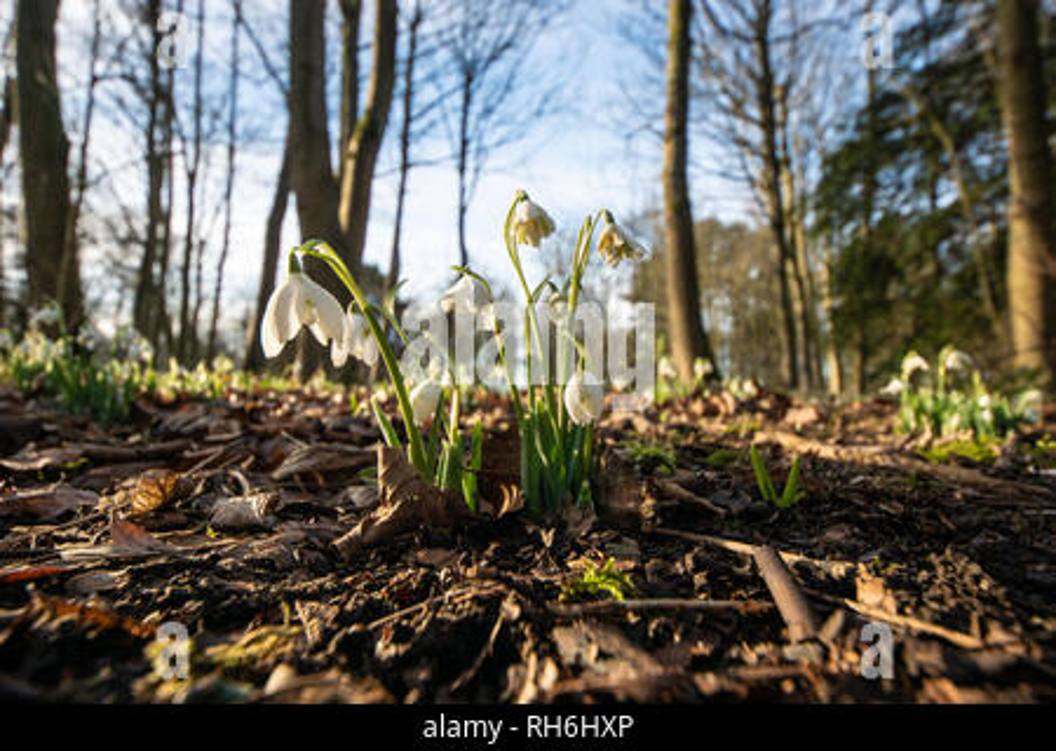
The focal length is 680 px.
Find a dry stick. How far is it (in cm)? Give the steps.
Pixel: (653, 606)
Edges: (547, 609), (770, 606)
Size in the image = √((770 - 547)² + (609 - 606)²) = 223 px
Physical size ≈ 6.7 cm
Depth = focal length × physical size / size in the image = 680 × 6.7 / 223 = 20.4 cm
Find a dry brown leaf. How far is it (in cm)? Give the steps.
Pixel: (402, 505)
Edges: (334, 543), (458, 494)
Size in the image = √((458 - 334)² + (543 - 494)²) = 133 px
Physical size ≈ 5.1 cm
Depth = focal length × physical size / size in the image = 680 × 5.1 / 133 = 26.1 cm
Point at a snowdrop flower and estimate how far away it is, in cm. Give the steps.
Pixel: (301, 313)
Edges: (261, 327), (339, 303)
Size in the image = √((339 - 261)² + (327 - 303)²) = 82 px
Physical size ≈ 2.9 cm
Depth = focal length × physical size / size in the image = 680 × 2.9 / 82 = 24.0 cm
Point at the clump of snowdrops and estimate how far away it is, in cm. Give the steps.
Pixel: (440, 383)
Edges: (271, 299), (599, 397)
Size in the image = √((599 - 271)² + (397 - 299)²) = 342 px
Physical size ≈ 14.0 cm
Depth = focal length × physical size / size in the image = 680 × 14.0 / 342 = 27.8 cm
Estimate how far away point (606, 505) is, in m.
0.283
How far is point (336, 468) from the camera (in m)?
0.363
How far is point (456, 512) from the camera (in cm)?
26.6
